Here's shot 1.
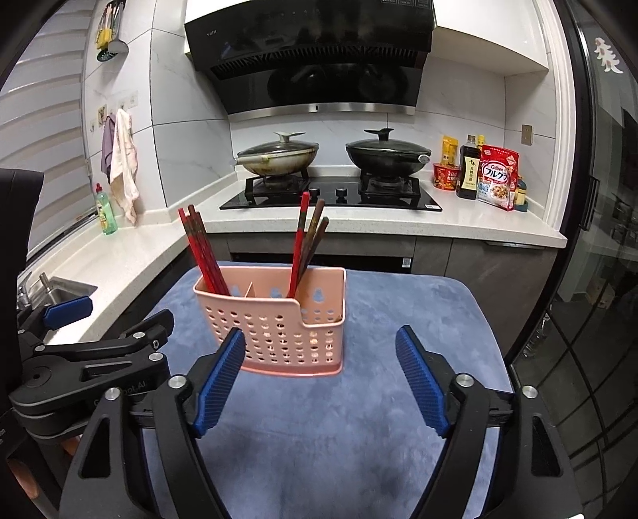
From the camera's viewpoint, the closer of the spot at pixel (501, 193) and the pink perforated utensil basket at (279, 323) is the pink perforated utensil basket at (279, 323).
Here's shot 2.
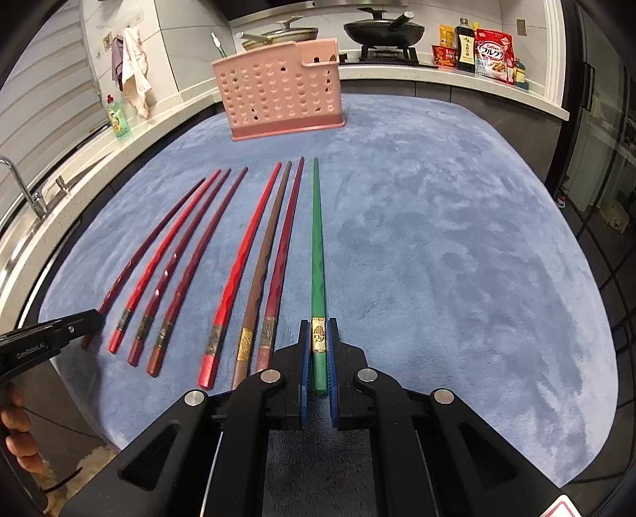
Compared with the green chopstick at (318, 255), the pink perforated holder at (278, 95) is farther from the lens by 120 mm.
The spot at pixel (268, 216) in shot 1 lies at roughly 727 mm from the camera.
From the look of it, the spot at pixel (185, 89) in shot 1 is 668 mm from the camera.
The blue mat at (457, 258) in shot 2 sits 154 mm from the camera.
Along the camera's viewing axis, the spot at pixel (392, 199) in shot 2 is 201 mm out.
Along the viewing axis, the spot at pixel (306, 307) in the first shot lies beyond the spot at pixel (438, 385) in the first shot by 268 mm.
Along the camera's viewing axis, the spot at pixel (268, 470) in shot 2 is 88 mm out.
